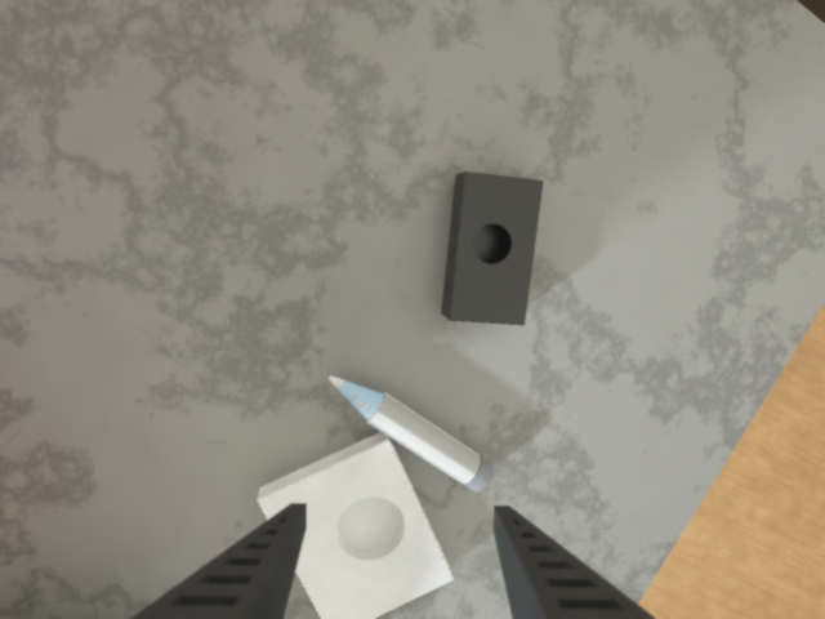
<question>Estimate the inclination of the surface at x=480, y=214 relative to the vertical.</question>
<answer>Approx. 90 degrees.</answer>
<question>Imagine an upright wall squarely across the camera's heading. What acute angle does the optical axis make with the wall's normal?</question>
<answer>Approx. 77 degrees.</answer>
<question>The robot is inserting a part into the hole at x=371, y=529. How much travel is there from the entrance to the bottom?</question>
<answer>Approx. 0.8 cm.</answer>
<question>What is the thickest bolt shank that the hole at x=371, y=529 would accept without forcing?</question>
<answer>Approx. 3.1 cm.</answer>
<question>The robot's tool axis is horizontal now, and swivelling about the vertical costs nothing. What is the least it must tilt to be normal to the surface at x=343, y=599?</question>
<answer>Approx. 90 degrees.</answer>
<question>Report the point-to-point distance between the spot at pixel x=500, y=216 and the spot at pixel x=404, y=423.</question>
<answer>Approx. 9.5 cm.</answer>
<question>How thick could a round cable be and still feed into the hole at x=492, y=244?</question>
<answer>Approx. 1.6 cm.</answer>
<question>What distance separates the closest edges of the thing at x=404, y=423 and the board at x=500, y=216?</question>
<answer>Approx. 4.2 cm.</answer>
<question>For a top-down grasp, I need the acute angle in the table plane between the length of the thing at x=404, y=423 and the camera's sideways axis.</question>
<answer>Approx. 37 degrees.</answer>
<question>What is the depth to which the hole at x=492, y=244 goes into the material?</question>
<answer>Approx. 1.4 cm.</answer>
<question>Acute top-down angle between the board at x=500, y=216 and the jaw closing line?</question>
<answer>Approx. 86 degrees.</answer>
